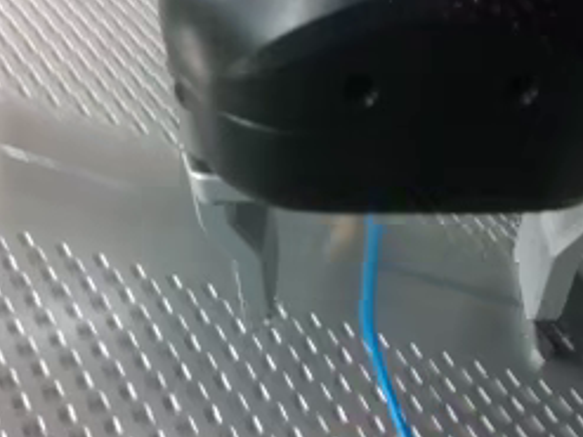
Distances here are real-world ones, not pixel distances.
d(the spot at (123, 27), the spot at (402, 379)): 40 cm
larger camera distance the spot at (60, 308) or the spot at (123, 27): the spot at (123, 27)
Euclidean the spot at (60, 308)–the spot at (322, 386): 14 cm
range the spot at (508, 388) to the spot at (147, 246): 22 cm
